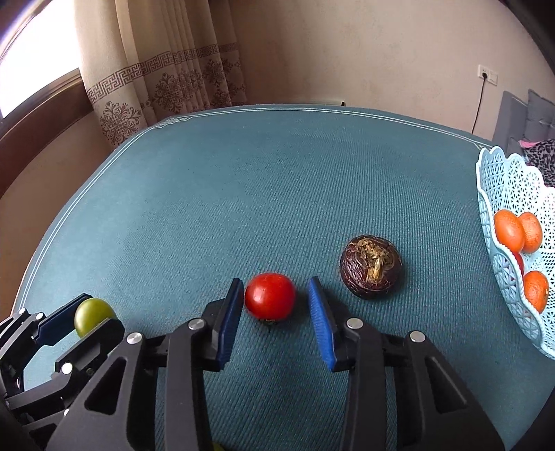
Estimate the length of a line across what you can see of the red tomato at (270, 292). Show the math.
Real size ≈ 2.8 cm
Edges: (270, 272), (270, 322)
Apparent size = 322 − 272 = 50 px
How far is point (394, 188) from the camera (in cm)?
17.7
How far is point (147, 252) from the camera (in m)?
0.161
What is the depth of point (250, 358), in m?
0.106
